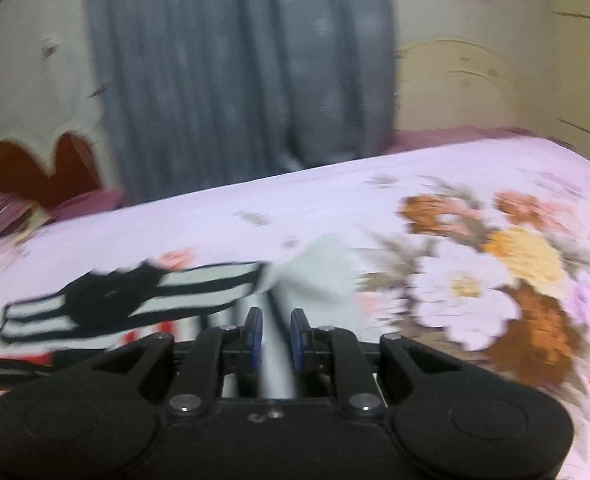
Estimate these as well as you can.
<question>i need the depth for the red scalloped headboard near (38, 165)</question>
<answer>125 cm.</answer>
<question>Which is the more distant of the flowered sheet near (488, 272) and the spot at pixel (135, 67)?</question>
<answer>The spot at pixel (135, 67).</answer>
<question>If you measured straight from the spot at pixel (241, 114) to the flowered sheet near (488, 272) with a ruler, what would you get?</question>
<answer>138 cm.</answer>
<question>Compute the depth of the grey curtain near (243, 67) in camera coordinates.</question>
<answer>128 cm.</answer>
